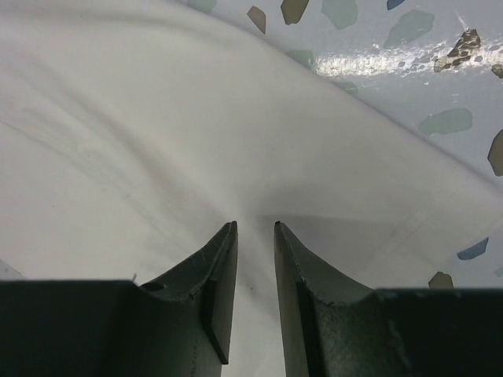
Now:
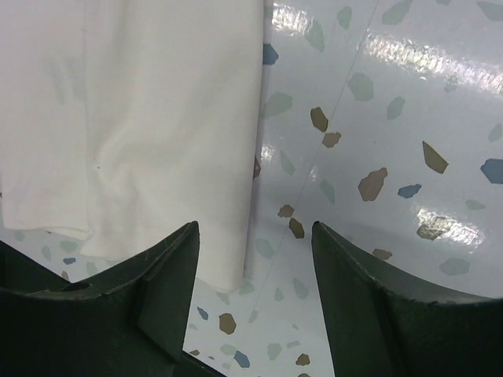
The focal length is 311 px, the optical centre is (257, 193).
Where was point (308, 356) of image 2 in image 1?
out of view
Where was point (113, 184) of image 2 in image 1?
hidden
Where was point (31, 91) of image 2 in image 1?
out of view
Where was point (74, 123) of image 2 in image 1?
out of view
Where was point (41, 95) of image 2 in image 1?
out of view
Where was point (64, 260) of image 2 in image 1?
out of view
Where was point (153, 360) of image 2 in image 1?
on the gripper
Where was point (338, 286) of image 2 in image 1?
on the gripper
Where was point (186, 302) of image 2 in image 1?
on the gripper
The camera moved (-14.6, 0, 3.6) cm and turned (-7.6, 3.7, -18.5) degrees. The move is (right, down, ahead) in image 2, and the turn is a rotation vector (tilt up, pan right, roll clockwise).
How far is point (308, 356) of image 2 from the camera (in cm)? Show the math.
Same point in image 1: out of view, so can't triangulate
Depth by eye ≈ 21.5 cm
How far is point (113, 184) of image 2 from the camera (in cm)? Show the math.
Same point in image 1: hidden, so can't triangulate
Depth by eye ≈ 23.3 cm
